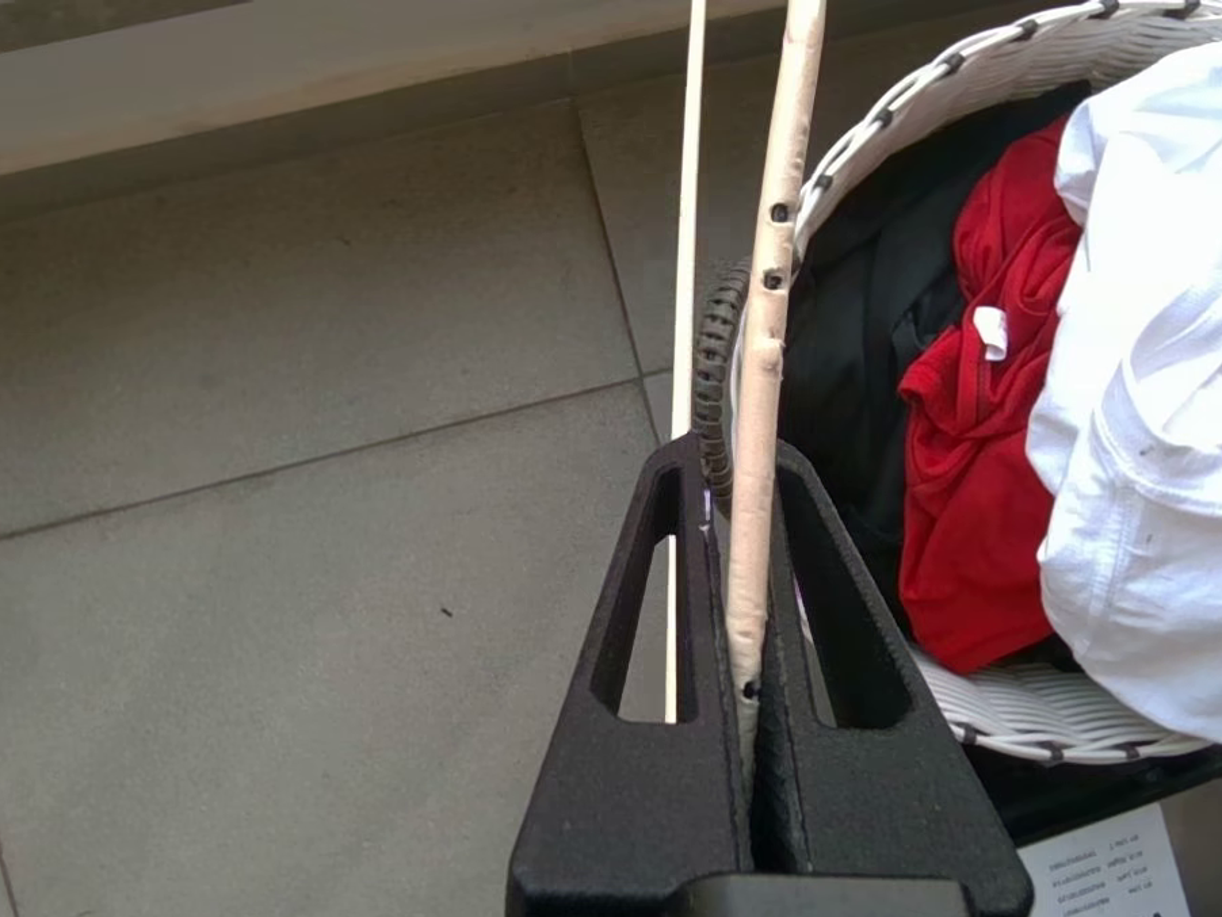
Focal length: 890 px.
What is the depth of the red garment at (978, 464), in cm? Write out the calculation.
Actual span ≈ 26.0 cm
Endpoints: (963, 672), (1001, 158)
Apparent span = sqrt((1001 - 963)^2 + (672 - 158)^2) = 515 px
Depth = focal length * actual span / apparent span = 890 * 26.0 / 515 = 44.9 cm
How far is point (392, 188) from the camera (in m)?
0.705
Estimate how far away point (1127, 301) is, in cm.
34.1
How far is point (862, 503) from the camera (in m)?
0.452
